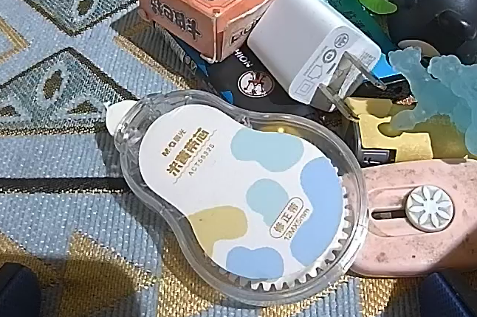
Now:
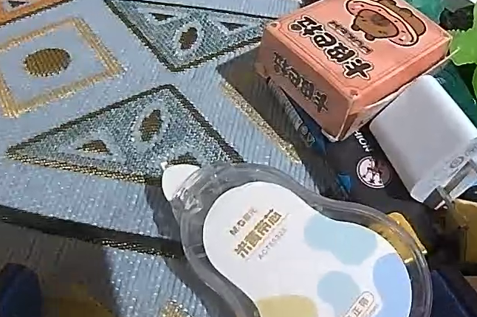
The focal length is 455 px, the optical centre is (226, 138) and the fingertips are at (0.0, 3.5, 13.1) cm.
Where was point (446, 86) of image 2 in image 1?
out of view
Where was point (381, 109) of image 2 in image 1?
[252, 24]
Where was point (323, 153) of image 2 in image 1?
[206, 76]
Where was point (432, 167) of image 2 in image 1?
[304, 65]
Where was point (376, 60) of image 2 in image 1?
out of view
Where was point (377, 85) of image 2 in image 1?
[240, 1]
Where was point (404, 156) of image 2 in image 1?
[278, 62]
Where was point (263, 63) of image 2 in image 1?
[143, 8]
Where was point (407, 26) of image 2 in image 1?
out of view
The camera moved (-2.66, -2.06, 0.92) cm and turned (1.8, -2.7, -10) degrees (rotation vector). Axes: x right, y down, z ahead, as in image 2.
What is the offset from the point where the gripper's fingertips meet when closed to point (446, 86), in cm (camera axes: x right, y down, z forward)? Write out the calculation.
Match in image 1: out of view, so can't triangulate
Depth by eye: about 14.5 cm
Right of the camera: about 7.7 cm
Down from the camera: about -1.8 cm
From the fingertips = (right, down, depth) - fingertips = (7.7, -1.8, 14.5) - (0.0, 3.5, 13.1) = (7.7, -5.3, 1.4) cm
Between the fingers? no
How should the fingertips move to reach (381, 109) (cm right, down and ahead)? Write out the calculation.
Match in image 1: (252, 24)
Lens distortion: small
Without the rotation = (252, 24) rotated by (-1.8, 2.7, 10) degrees = (291, 47)
Parallax in x = 291 - 381 = -90 px
Pixels from centre = 291 - 226 = 65 px
Depth = (focal length * move right - pixels from centre * move ahead) / parallax = (455 * (-2.66) - 65 * 0.92) / (-90) = (-1210.3 - 59.8) / (-90) = -1270.1 / (-90) = 14.1 cm
Right of the camera: about 5.0 cm
Down from the camera: about -0.9 cm
From the fingertips = (right, down, depth) - fingertips = (5.0, -0.9, 14.1) - (0.0, 3.5, 13.1) = (5.0, -4.4, 1.0) cm
Between the fingers? no
